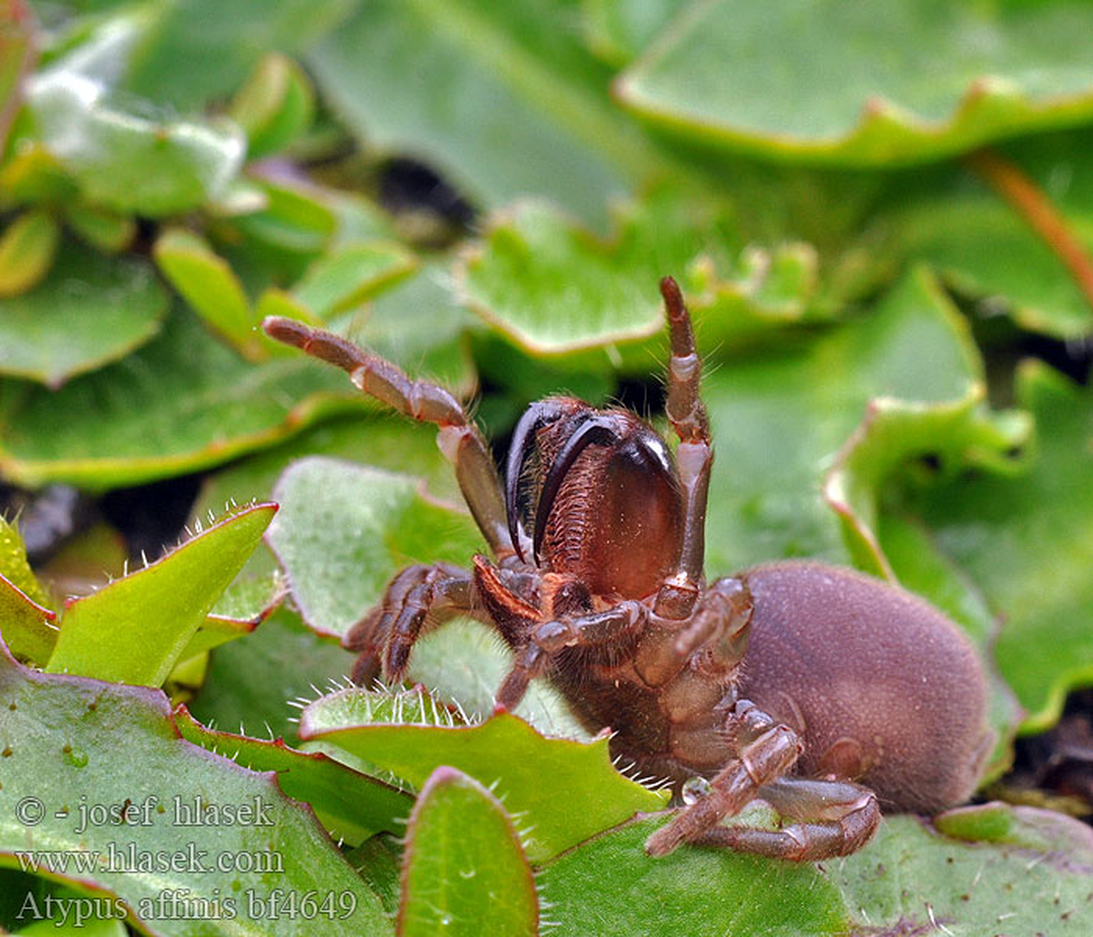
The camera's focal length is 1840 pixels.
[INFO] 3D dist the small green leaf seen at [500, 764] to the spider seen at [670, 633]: 0.2 in
